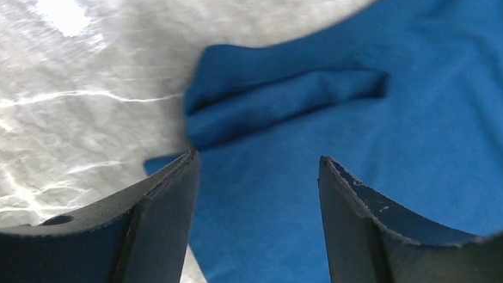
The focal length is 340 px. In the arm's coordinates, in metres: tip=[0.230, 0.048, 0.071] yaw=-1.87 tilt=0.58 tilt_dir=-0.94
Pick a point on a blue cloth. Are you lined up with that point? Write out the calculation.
Blue cloth: pixel (423, 91)
Spot straight below the gripper: (230, 119)
Gap right in the image ≈ 0.144 m
Gap up in the image ≈ -0.001 m
Image right, in the arm's axes = (cos(yaw), sin(yaw)) = (cos(-1.87), sin(-1.87)) = (-0.295, -0.956)
Image up, in the arm's axes = (-sin(yaw), cos(yaw)) = (0.956, -0.295)
Move = gap right × image right + gap up × image up = 0.144 × (-0.295, -0.956) + (-0.001) × (0.956, -0.295) = (-0.043, -0.137) m
New position = tip + move = (0.230, 0.048) + (-0.043, -0.137) = (0.187, -0.089) m
Length of the move = √((-0.043)² + (-0.137)²) = 0.144 m
Lined up (within 0.02 m)? 0.144 ≥ 0.02, so no
